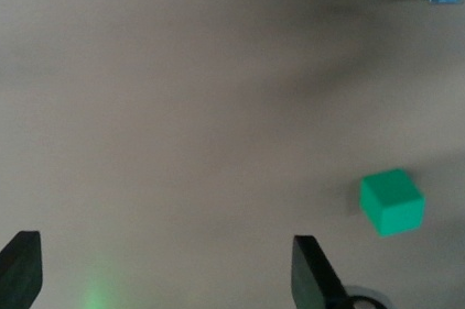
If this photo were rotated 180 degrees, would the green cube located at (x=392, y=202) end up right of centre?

no

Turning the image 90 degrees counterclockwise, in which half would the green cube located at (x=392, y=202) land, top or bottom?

top

